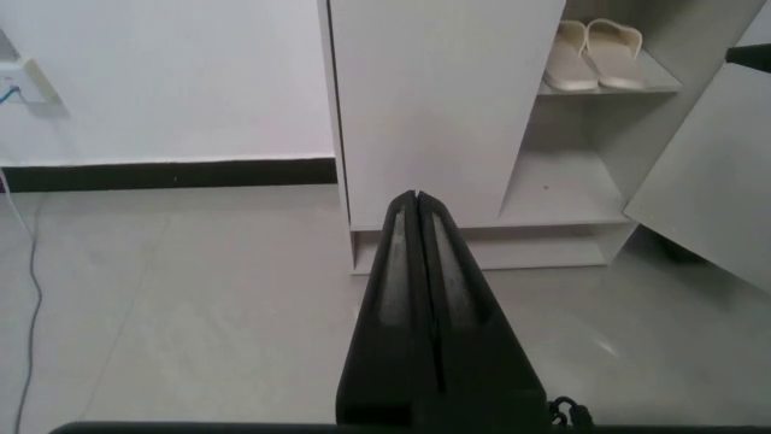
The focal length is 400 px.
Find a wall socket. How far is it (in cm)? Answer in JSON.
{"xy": [22, 76], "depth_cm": 61.6}
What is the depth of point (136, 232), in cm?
74.2
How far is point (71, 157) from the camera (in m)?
0.749
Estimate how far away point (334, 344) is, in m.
0.615
